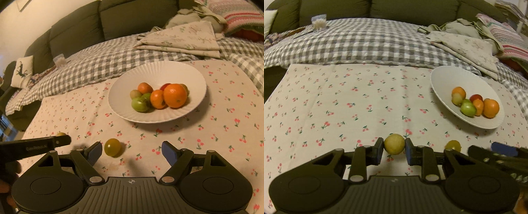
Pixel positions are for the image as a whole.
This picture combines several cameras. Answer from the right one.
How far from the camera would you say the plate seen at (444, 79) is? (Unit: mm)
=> 312 mm
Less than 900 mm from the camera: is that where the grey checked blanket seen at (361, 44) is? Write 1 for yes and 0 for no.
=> 1
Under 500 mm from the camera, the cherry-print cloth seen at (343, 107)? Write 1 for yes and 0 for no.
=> 1
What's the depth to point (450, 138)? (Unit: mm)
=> 225 mm
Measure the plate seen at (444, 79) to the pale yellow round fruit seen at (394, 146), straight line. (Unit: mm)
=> 245 mm
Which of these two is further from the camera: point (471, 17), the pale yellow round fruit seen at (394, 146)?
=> point (471, 17)
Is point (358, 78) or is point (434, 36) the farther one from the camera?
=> point (434, 36)
